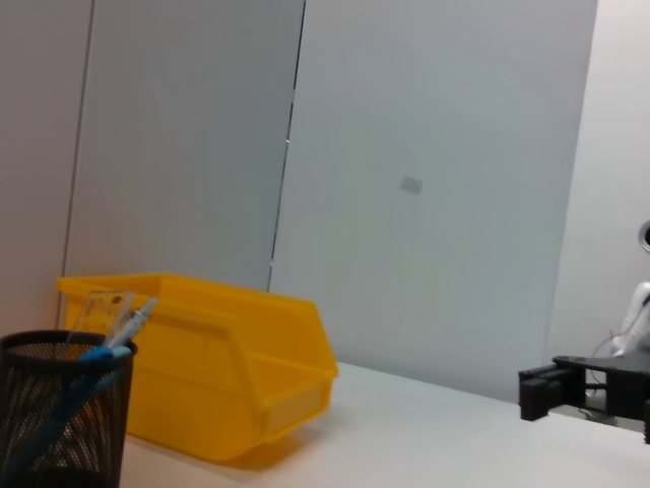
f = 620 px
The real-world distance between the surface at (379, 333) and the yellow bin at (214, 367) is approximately 18 inches.
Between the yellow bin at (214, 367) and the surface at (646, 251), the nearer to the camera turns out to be the yellow bin at (214, 367).
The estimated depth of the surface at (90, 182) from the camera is 23 inches.
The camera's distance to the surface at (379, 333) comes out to 35 inches.
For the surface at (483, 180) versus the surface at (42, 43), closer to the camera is the surface at (42, 43).
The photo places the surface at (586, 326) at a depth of 88 inches.
